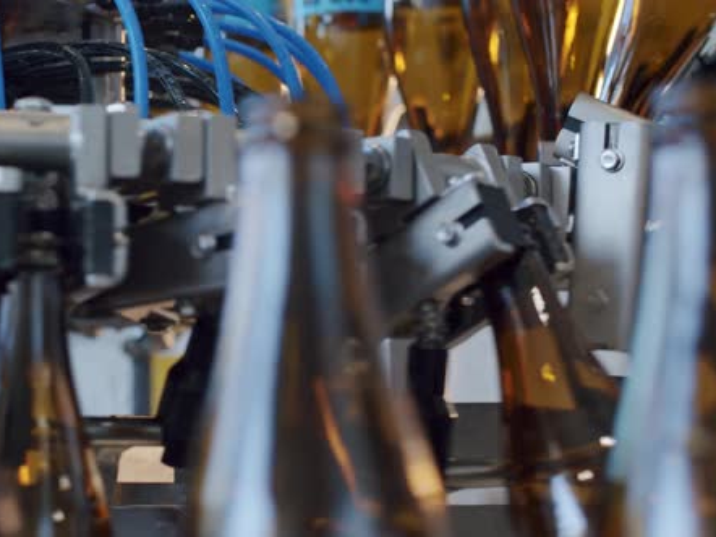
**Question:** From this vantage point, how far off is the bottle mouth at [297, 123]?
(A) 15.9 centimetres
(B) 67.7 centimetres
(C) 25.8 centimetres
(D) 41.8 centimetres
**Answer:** B

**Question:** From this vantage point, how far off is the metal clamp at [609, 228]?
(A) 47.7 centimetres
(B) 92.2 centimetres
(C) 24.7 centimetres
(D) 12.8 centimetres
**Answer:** B

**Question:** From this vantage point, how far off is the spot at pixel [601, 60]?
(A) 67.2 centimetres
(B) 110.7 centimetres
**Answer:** B

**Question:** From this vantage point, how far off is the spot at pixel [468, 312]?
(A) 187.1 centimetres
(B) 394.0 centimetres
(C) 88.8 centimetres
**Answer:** C

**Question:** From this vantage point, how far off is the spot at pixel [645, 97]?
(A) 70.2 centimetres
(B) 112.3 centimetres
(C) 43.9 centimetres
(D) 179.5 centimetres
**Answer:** B

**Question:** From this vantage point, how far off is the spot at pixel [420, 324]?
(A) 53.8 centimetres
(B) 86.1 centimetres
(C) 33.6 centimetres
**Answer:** B

